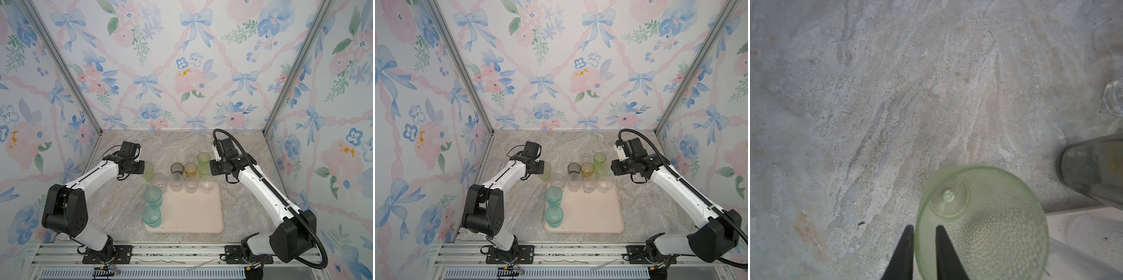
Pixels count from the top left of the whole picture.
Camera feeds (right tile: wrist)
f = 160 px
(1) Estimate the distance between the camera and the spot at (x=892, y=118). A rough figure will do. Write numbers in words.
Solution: Nineteen centimetres
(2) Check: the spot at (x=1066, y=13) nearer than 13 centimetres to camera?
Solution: No
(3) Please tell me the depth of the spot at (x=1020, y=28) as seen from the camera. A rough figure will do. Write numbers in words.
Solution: Twenty-one centimetres
